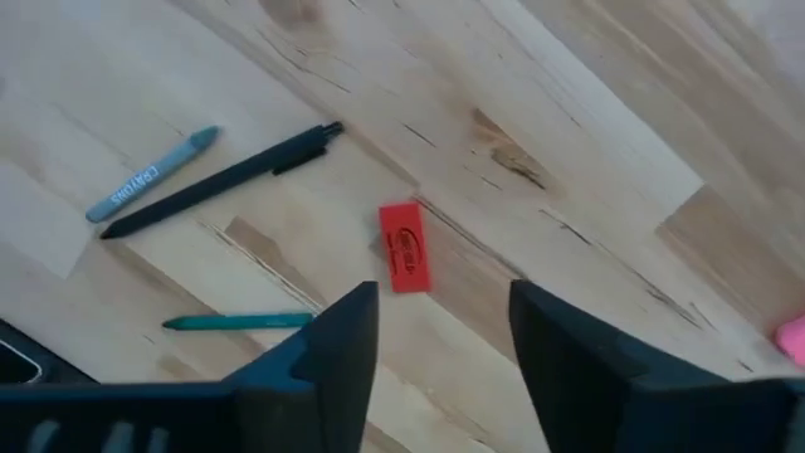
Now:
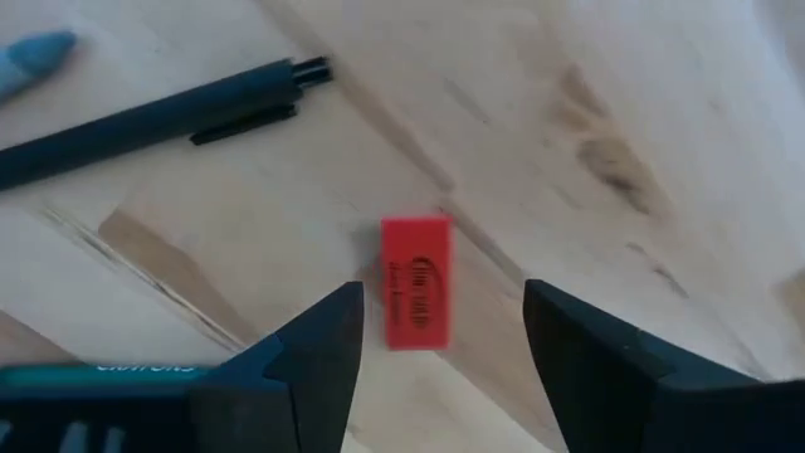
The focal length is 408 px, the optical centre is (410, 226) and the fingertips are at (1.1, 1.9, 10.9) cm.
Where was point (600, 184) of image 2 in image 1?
[509, 173]
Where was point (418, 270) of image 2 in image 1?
[404, 235]
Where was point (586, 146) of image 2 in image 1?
[496, 151]
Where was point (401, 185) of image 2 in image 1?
[388, 186]
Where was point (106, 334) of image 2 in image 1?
[230, 294]
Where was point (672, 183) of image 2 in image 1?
[556, 167]
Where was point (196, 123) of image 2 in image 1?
[275, 163]
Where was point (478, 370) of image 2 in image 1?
[456, 306]
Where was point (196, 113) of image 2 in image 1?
[276, 158]
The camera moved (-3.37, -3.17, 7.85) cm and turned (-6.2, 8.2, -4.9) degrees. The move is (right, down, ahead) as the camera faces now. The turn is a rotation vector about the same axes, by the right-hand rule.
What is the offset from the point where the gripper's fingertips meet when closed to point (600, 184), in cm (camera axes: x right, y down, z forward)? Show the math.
In image 1: (509, 173)
Lens distortion: small
Without the rotation = (509, 173) rotated by (6.2, -8.2, 4.9) degrees = (456, 135)
Parallax in x = 456 - 600 = -144 px
Pixels from centre = 456 - 410 = 46 px
Depth = (focal length × move right - pixels from centre × move ahead) / parallax = (408 × (-3.37) - 46 × 7.85) / (-144) = (-1374.96 - 361.1) / (-144) = -1736.06 / (-144) = 12.1 cm
Right of the camera = (x - centre x) × depth / focal length = (600 - 410) × 12.1 / 408 = 5.6 cm
Down from the camera = (y - centre y) × depth / focal length = (184 - 226) × 12.1 / 408 = -1.2 cm
Offset = (right, down, depth) - fingertips = (5.6, -1.2, 12.1) - (1.1, 1.9, 10.9) = (4.5, -3.1, 1.2) cm
Would the fingertips close on that exact spot? no
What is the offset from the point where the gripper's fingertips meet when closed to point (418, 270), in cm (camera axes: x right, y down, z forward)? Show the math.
In image 1: (404, 235)
Lens distortion: small
Without the rotation = (404, 235) rotated by (6.2, -8.2, 4.9) degrees = (346, 187)
Parallax in y = 187 - 270 = -83 px
Pixels from centre = 187 - 226 = -39 px
Depth = (focal length × move down - pixels from centre × move ahead) / parallax = (408 × (-3.17) - (-39) × 7.85) / (-83) = (-1293.36 - (-306.15)) / (-83) = -987.21 / (-83) = 11.9 cm
Right of the camera = (x - centre x) × depth / focal length = (418 - 410) × 11.9 / 408 = 0.2 cm
Down from the camera = (y - centre y) × depth / focal length = (270 - 226) × 11.9 / 408 = 1.3 cm
Offset = (right, down, depth) - fingertips = (0.2, 1.3, 11.9) - (1.1, 1.9, 10.9) = (-0.9, -0.6, 1.0) cm
Would the fingertips close on that exact spot? maybe
